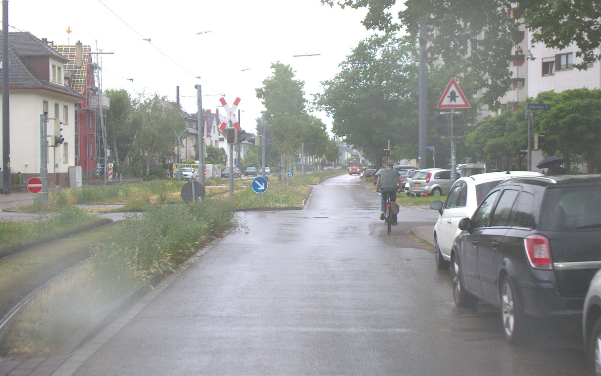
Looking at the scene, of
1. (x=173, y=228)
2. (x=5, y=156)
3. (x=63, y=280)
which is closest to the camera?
(x=63, y=280)

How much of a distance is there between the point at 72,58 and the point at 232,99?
41.8 meters

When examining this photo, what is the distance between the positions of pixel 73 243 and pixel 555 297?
1314 cm

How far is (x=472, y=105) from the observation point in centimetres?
2598

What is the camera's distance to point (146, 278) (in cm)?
1307

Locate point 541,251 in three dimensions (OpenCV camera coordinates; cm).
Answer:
(198, 55, 873)

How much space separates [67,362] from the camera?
8.39 m

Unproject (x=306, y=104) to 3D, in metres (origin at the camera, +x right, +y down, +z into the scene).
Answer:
(0.39, -3.85, 52.36)

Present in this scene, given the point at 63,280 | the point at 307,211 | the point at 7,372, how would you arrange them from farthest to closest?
the point at 307,211 > the point at 63,280 > the point at 7,372

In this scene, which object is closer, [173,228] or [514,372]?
[514,372]

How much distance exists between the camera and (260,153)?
3866cm

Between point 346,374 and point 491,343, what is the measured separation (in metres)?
1.90

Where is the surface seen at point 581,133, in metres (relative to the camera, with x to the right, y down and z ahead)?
(12.68, -2.25, 48.05)

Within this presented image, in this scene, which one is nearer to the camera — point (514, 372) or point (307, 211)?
point (514, 372)

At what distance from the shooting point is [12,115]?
233 feet

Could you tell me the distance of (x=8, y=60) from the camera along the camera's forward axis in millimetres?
72112

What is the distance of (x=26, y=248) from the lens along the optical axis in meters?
19.7

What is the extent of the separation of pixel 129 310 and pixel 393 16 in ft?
66.3

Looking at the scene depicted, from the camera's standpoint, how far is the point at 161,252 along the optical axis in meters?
14.2

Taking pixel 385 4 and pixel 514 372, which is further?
pixel 385 4

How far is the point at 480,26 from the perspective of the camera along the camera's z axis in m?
32.1

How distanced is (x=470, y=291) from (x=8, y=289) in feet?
17.6

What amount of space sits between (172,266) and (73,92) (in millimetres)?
65105
